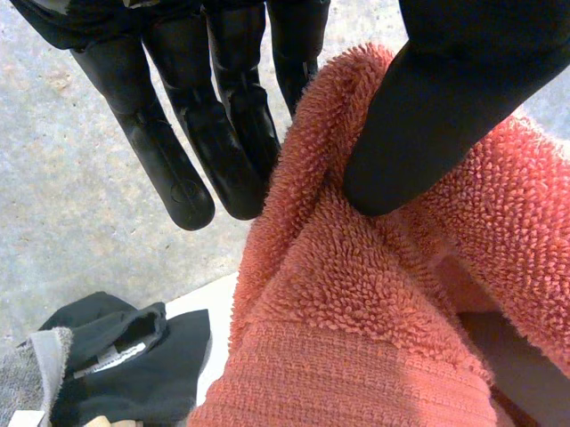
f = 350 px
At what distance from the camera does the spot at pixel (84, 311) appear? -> 21.6 in.
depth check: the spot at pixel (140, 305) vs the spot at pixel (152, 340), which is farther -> The spot at pixel (140, 305).
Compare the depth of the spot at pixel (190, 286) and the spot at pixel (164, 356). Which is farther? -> The spot at pixel (190, 286).
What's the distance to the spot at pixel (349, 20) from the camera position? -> 26.8 in.
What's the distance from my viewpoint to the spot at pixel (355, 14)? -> 26.9 in.
